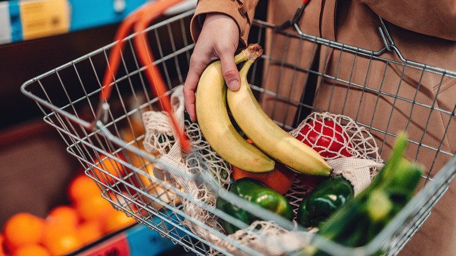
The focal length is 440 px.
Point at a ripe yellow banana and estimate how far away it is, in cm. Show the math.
Pixel: (223, 124)
Opposite edges: (204, 70), (247, 170)
Span in the image = sqrt((247 - 204)^2 + (170 - 70)^2) = 109 px
Physical span ≈ 15.4 cm
Distance from the camera = focal length * physical span / span in the image = 440 * 15.4 / 109 = 62.2 cm
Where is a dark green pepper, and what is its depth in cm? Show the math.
Pixel: (255, 197)
Opposite edges: (216, 206), (286, 199)
Span in the image = sqrt((286 - 216)^2 + (206 - 199)^2) = 70 px
Physical span ≈ 8.9 cm
Distance from the camera = focal length * physical span / span in the image = 440 * 8.9 / 70 = 55.9 cm
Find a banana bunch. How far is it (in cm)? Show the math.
Pixel: (249, 124)
Opposite edges: (201, 78), (328, 175)
Span in the image = sqrt((328 - 201)^2 + (175 - 78)^2) = 160 px
Physical span ≈ 22.6 cm
Distance from the camera = focal length * physical span / span in the image = 440 * 22.6 / 160 = 62.1 cm
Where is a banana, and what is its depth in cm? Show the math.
Pixel: (272, 131)
Opposite edges: (230, 90), (322, 175)
Span in the image = sqrt((322 - 230)^2 + (175 - 90)^2) = 125 px
Physical span ≈ 17.6 cm
Distance from the camera = focal length * physical span / span in the image = 440 * 17.6 / 125 = 62.0 cm
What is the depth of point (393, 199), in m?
0.459
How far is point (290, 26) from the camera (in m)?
0.796
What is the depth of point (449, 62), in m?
0.649
